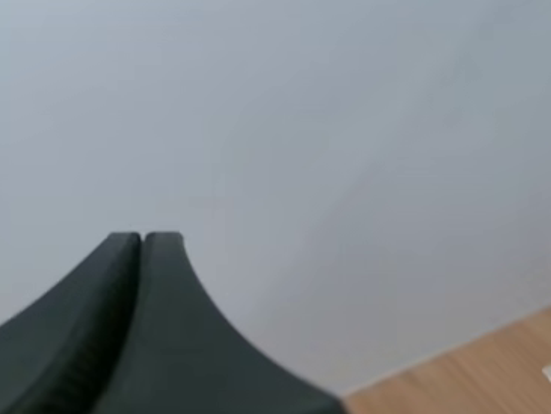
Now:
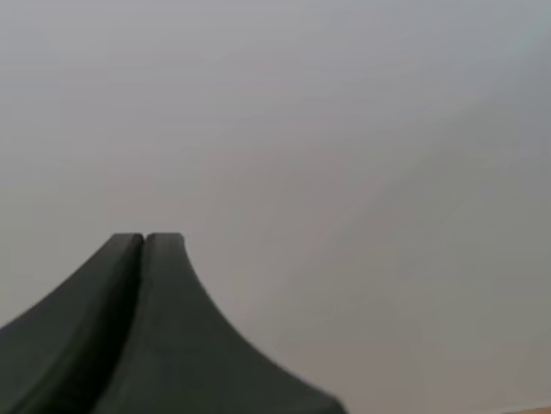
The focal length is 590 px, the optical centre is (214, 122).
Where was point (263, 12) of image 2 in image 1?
out of view
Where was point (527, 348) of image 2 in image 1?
[530, 261]
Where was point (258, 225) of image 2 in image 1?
[249, 222]
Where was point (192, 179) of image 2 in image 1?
[166, 194]
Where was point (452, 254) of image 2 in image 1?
[454, 196]
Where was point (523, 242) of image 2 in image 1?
[523, 166]
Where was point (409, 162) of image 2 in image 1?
[403, 116]
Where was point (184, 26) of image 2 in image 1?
[118, 24]
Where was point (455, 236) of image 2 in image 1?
[456, 178]
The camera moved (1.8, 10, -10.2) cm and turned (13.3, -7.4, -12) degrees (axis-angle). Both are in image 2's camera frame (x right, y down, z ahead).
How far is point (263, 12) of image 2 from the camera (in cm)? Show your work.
Match in image 1: out of view, so can't triangulate
Depth by eye ~ 49.5 cm
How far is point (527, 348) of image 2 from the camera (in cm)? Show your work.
Match in image 1: (530, 261)
Lens distortion: small
Without the rotation = (530, 261) rotated by (-13.3, 7.4, 12) degrees = (618, 523)
Disparity in y = 523 - 348 = 175 px
Pixels from centre = 523 - 122 = 401 px
Depth = (focal length * move down - pixels from centre * move ahead) / disparity = (590 * 10 - 401 * (-10.2)) / 175 = (5900 - (-4090.2)) / 175 = 9990.2 / 175 = 57.1 cm
